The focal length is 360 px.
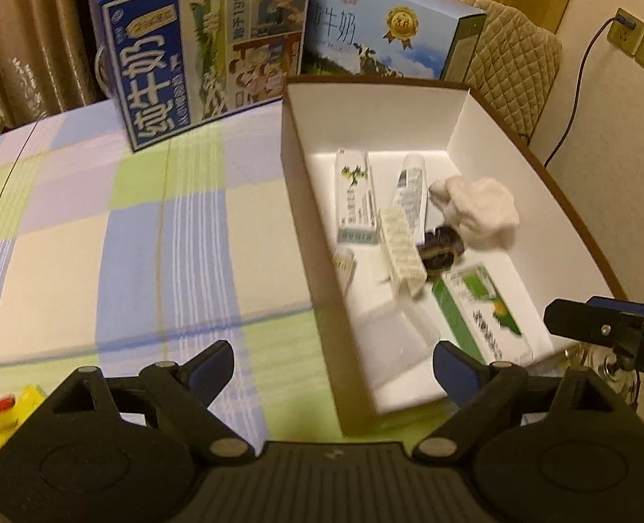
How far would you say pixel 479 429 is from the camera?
0.210 ft

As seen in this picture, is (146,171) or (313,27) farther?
(313,27)

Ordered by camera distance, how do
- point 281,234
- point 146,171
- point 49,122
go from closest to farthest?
point 281,234, point 146,171, point 49,122

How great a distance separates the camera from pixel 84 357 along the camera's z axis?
273mm

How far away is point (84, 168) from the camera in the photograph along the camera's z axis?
1.334ft

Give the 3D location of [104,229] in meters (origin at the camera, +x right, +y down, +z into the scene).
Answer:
(-0.250, -0.036, 0.355)

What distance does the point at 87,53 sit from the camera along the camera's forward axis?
1032mm

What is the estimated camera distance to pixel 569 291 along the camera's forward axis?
0.29 metres

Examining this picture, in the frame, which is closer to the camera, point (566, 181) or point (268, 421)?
point (268, 421)

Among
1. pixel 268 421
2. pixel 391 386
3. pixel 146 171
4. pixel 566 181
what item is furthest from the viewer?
pixel 566 181

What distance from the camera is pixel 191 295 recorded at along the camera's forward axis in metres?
0.33

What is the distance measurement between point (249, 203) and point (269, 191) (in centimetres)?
2.9

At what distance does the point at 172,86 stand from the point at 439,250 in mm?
376

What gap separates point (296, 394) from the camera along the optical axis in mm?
284

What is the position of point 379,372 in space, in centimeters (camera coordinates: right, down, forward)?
(4.9, 9.7, 29.8)

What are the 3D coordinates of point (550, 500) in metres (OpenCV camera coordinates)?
(0.037, 0.039, 0.039)

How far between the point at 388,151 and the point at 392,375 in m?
0.30

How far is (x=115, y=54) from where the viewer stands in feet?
1.00

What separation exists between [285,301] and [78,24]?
1.44 meters

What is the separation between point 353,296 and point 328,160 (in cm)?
19.4

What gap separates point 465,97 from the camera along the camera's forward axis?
1.343ft

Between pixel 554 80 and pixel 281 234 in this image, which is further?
pixel 554 80

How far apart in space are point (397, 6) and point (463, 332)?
15.75 inches
